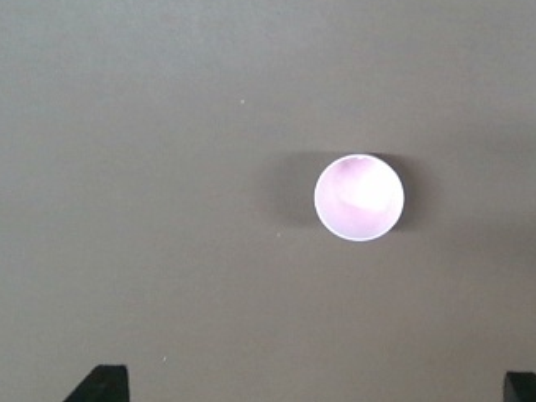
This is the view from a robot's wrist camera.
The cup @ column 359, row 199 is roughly 3.3 in across.
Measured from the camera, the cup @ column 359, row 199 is 24.9 in away.
